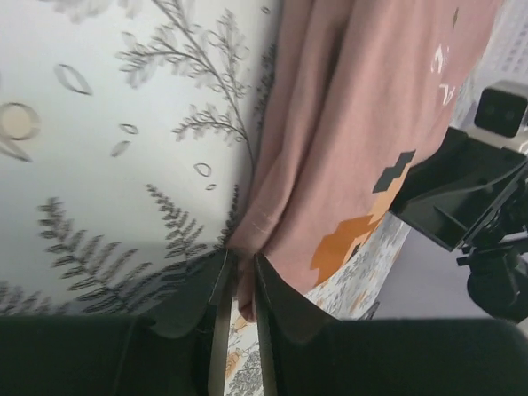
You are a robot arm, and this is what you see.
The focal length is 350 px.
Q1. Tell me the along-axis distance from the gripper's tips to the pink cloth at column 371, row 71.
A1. Still 2.6 cm.

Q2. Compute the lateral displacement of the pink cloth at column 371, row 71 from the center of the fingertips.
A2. 4.3 cm right to line up with the pink cloth at column 371, row 71.

